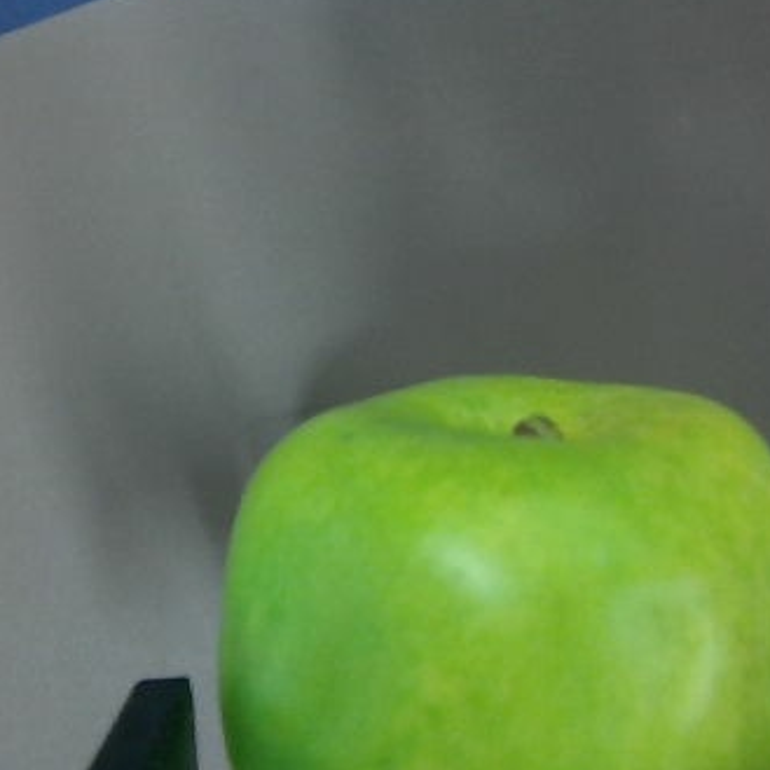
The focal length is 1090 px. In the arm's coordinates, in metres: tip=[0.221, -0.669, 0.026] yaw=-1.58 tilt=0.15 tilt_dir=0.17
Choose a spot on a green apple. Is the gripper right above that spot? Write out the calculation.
Green apple: pixel (525, 637)
Where the gripper would land: (518, 697)
Error right in the image ≈ 0.000 m
Error up in the image ≈ 0.022 m
Image right, in the arm's axes = (cos(yaw), sin(yaw)) = (cos(-1.58), sin(-1.58)) = (-0.009, -1.000)
Image up, in the arm's axes = (-sin(yaw), cos(yaw)) = (1.000, -0.009)
Move = error right · image right + error up · image up = 0.000 · (-0.009, -1.000) + 0.022 · (1.000, -0.009) = (0.022, 0.000) m
Goal = tip + move = (0.221, -0.669) + (0.022, 0.000) = (0.243, -0.669) m
Length of the move = √(0.022² + 0.000²) = 0.022 m
Lined up (within 0.02 m)? 0.022 ≥ 0.02, so no
